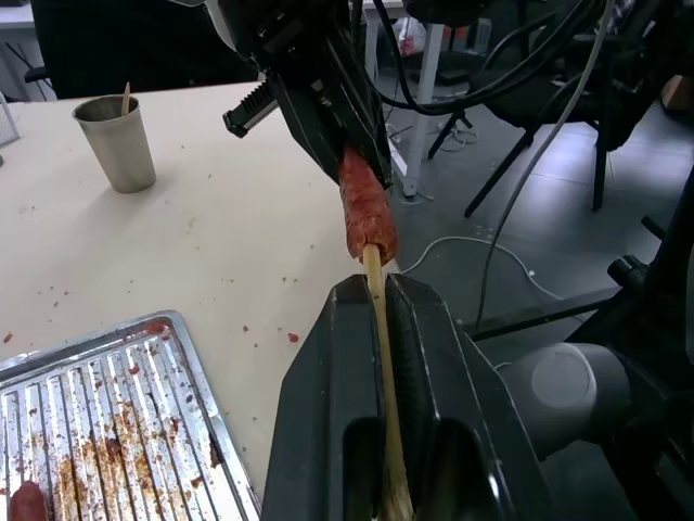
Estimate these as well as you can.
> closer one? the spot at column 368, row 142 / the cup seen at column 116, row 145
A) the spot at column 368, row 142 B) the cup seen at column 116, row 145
A
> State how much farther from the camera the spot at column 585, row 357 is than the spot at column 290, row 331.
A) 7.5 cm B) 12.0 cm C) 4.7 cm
A
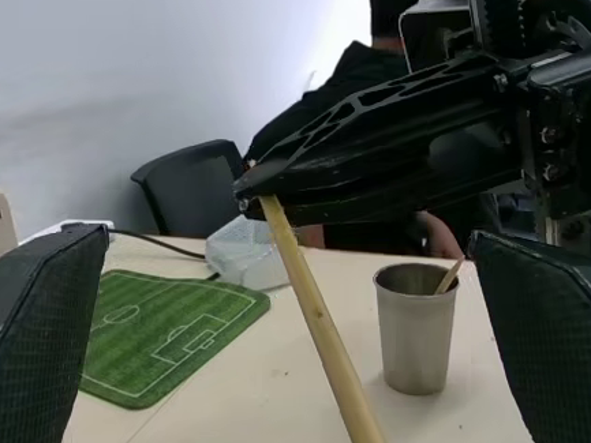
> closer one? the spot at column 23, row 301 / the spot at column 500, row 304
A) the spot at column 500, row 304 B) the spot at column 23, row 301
B
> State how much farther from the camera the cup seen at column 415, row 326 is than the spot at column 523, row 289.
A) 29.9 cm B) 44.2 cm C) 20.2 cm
A
